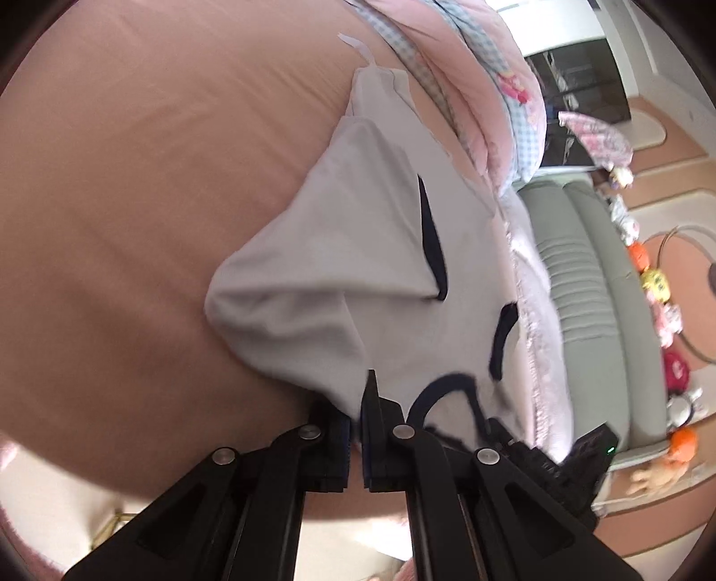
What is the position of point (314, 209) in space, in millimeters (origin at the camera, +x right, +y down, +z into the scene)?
(-18, -45, 120)

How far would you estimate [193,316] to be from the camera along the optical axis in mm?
78

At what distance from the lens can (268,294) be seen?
95 mm

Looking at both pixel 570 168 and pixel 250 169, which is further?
pixel 570 168

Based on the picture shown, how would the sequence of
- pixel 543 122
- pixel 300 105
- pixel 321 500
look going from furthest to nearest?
pixel 543 122, pixel 300 105, pixel 321 500

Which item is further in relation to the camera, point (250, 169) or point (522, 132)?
point (522, 132)

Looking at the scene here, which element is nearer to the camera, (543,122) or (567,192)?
(543,122)

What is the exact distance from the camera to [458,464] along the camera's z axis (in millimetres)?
66

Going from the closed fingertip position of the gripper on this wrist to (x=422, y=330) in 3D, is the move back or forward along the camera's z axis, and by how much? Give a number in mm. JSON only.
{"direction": "forward", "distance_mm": 45}

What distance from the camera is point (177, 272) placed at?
2.99 inches

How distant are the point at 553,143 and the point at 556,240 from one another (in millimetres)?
1403

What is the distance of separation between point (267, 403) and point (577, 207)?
1.704m

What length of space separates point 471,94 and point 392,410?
2.611 feet

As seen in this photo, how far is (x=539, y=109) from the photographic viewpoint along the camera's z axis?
52.4 cm

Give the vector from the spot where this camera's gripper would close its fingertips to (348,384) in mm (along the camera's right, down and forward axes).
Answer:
(-2, -4, -27)

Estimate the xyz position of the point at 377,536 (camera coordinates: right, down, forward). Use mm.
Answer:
(13, 126, 111)

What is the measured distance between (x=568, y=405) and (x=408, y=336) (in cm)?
87.9

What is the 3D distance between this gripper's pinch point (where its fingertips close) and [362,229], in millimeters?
76

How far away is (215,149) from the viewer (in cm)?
9.4

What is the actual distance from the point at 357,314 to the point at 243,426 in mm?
75

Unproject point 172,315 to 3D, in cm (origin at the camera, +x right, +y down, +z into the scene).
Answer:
(-5.6, 0.3, 7.2)

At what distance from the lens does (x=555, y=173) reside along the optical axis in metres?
1.213

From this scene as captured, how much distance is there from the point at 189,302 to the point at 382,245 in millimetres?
106

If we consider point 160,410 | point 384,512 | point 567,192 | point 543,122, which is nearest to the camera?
point 160,410

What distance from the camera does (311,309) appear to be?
4.22 inches

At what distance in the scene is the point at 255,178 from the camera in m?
0.109

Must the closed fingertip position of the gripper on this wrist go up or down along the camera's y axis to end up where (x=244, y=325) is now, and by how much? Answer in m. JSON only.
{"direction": "up", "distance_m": 0.028}
